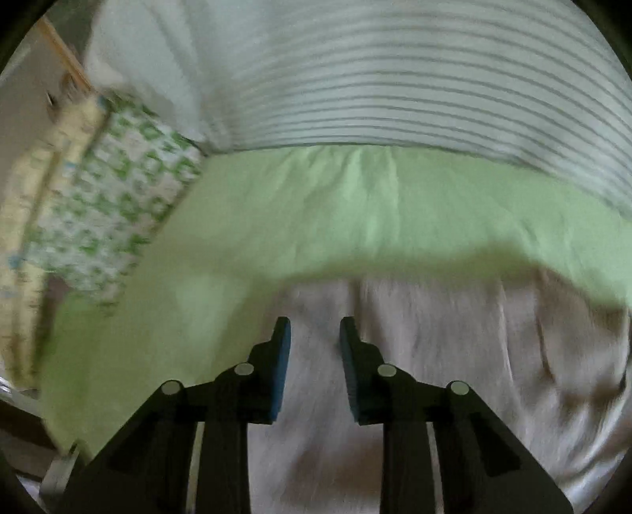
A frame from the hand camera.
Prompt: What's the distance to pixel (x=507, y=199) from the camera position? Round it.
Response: 12 centimeters

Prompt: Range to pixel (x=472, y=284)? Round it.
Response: 12 centimeters

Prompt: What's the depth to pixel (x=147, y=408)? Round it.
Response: 5 centimeters

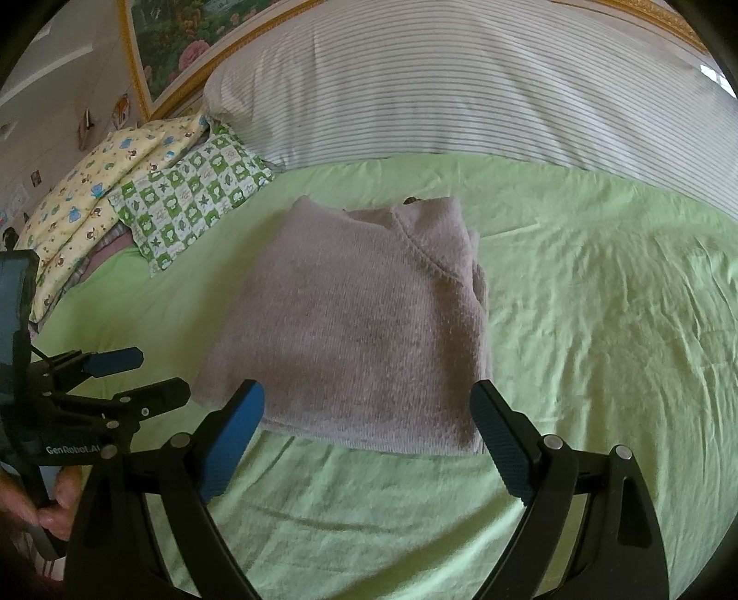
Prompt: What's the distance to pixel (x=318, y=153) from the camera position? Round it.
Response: 48 centimeters

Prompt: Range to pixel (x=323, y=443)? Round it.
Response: 18 centimeters

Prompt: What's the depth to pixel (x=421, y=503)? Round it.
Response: 14 centimeters

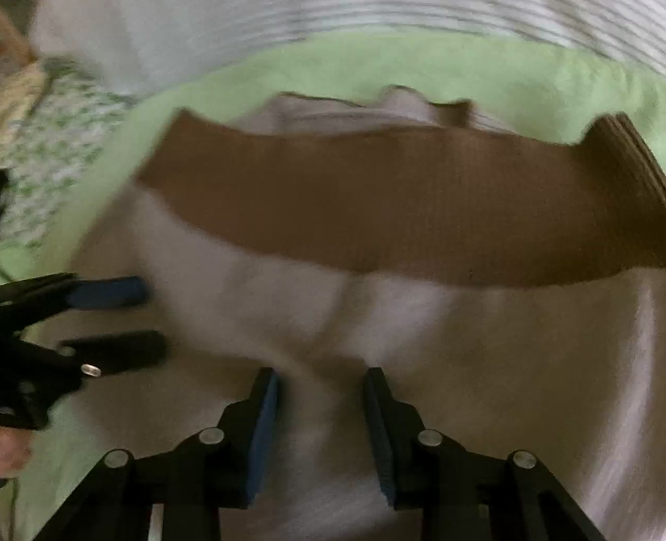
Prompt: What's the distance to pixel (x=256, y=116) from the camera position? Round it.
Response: 24 centimeters

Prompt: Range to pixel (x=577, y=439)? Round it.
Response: 8 centimeters

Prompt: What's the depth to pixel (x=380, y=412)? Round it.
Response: 9 centimeters

